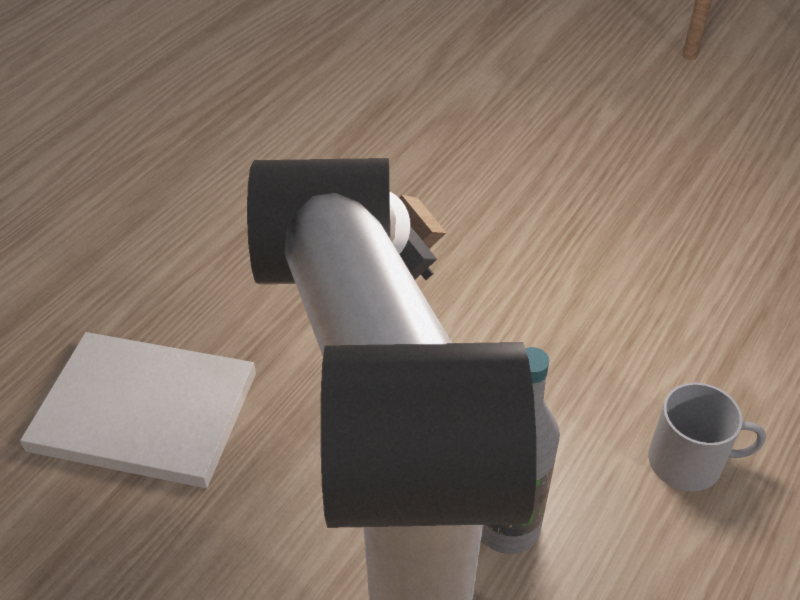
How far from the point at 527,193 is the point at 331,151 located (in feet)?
1.093

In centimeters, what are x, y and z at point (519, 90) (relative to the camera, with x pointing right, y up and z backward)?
(21.3, 37.3, -168.7)

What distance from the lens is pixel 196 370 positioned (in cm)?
122.6

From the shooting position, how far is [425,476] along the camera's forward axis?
0.502 m

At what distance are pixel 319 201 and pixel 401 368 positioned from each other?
265 mm

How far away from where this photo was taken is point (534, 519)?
40.55 inches

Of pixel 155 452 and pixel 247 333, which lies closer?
pixel 155 452

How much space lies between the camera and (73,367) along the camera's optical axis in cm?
123.1

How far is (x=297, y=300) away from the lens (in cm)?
134.3

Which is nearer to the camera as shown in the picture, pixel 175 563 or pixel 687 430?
pixel 175 563

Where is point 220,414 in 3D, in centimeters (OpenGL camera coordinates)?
(-22.3, -14.2, -117.9)

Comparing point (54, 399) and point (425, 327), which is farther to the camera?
point (54, 399)

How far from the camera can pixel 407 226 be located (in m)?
0.896

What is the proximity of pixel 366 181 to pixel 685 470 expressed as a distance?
1.880 feet

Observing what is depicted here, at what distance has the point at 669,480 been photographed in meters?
1.128

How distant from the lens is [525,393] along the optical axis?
507 mm

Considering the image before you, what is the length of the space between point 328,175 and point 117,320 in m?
0.658

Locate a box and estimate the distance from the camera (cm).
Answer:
[142, 409], 118.5 cm
